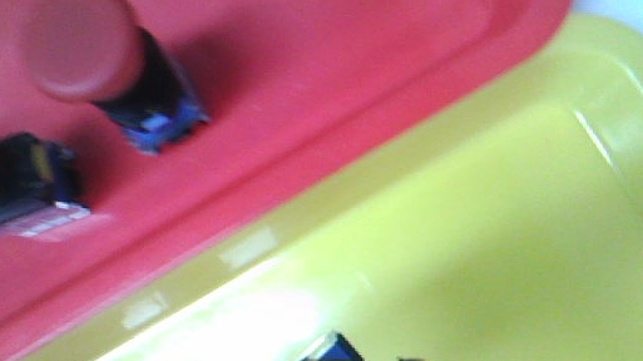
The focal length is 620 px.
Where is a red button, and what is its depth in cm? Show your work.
Pixel: (83, 44)
Edges: (22, 45), (140, 38)
Span in pixels = √((140 − 22)² + (45 − 38)²) = 118 px
True span ≈ 3.6 cm
Depth = focal length × true span ÷ span in pixels = 620 × 3.6 ÷ 118 = 18.9 cm
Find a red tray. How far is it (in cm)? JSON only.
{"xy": [313, 57], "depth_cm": 25.7}
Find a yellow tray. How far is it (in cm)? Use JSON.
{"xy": [518, 245], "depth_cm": 24.1}
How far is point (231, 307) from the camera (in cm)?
25.6
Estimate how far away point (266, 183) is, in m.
0.227
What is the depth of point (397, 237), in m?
0.248
